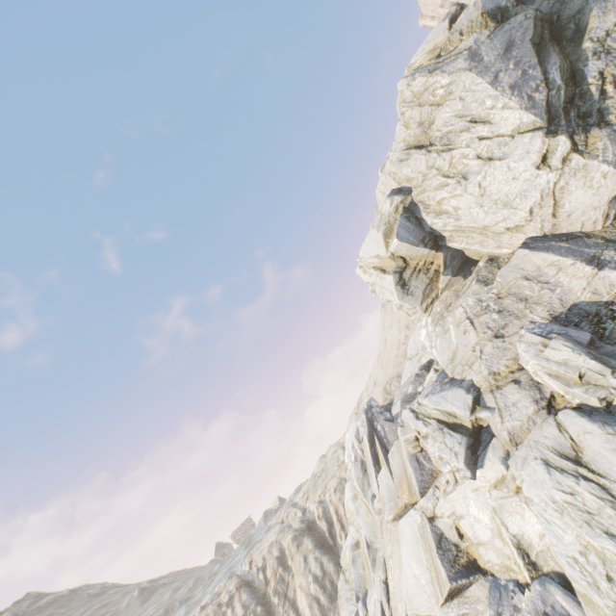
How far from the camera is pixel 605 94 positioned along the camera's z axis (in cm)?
1402

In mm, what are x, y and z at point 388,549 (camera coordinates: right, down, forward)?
(4754, 14262, 18219)

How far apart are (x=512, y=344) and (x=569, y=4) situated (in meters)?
18.1

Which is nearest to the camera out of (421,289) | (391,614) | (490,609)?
(490,609)

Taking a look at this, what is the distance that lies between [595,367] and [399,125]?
19008mm

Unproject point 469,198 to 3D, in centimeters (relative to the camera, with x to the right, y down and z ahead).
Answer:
(960, -651, 1834)

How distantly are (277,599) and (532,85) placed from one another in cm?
3976

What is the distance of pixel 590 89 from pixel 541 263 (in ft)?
26.9

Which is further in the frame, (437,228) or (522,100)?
(437,228)

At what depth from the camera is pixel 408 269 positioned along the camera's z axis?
78.5 feet

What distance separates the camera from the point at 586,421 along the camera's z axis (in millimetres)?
11172

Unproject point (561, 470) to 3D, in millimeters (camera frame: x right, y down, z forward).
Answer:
(9199, 5883, 11172)

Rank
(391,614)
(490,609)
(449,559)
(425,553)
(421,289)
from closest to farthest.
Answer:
(490,609)
(449,559)
(425,553)
(391,614)
(421,289)

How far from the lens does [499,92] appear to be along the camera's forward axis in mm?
15922

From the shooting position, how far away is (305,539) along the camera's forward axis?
30.3 metres

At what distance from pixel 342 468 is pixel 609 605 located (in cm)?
3194

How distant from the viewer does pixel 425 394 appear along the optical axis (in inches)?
755

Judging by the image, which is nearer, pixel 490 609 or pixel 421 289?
pixel 490 609

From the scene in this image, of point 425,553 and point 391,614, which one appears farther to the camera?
point 391,614

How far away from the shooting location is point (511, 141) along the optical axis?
15.7 m

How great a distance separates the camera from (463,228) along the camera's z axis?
64.4 feet

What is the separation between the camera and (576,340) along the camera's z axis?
12.4 m

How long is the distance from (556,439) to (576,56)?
721 inches
